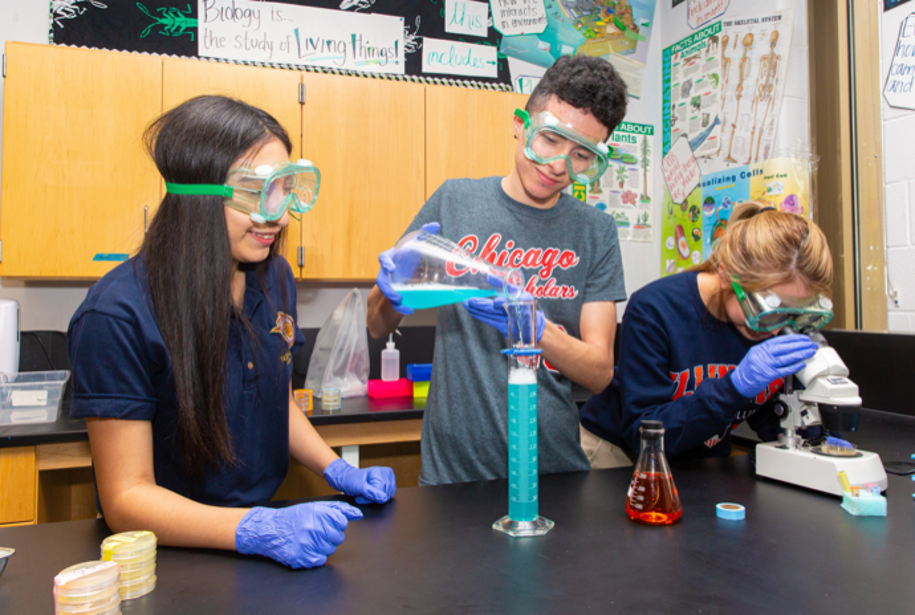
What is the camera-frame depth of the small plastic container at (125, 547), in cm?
75.7
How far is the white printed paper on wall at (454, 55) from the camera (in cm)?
299.6
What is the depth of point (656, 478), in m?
1.01
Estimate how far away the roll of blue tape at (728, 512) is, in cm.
102.8
